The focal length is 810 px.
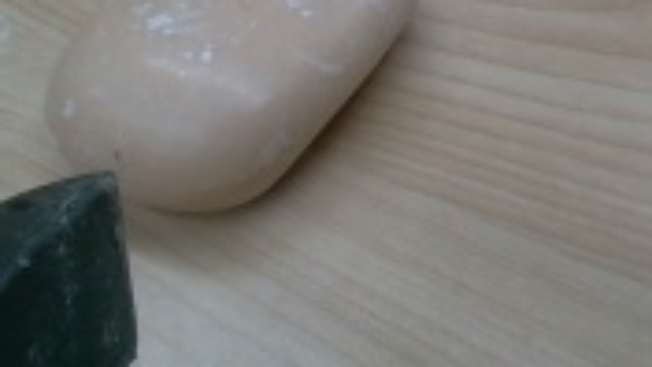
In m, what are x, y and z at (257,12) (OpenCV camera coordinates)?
(-0.012, -0.033, 0.156)

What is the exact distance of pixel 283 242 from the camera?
6.03 inches

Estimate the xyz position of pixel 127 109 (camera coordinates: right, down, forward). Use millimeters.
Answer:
(-34, -13, 147)

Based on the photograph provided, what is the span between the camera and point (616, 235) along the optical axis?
145 millimetres

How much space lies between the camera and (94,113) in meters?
0.15

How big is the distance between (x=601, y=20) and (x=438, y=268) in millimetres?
84

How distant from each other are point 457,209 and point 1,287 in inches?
3.81

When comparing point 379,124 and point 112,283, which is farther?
point 379,124

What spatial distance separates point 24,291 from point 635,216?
111 mm

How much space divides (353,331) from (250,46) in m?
0.06

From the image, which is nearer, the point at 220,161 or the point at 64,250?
the point at 64,250

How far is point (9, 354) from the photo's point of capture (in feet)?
0.24

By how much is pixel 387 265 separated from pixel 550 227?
0.103ft

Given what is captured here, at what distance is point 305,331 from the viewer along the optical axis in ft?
0.46

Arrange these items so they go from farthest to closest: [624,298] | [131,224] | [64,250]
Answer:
[131,224] → [624,298] → [64,250]

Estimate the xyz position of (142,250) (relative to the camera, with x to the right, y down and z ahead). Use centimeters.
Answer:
(-3.3, 1.2, 15.6)

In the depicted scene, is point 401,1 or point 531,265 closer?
point 531,265

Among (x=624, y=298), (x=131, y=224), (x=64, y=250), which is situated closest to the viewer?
(x=64, y=250)

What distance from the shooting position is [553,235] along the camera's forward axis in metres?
0.15

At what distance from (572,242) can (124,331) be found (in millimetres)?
85

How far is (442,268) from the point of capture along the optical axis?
14.5cm

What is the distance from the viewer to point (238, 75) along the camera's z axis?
148 mm

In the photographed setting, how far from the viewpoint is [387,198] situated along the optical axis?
0.516ft
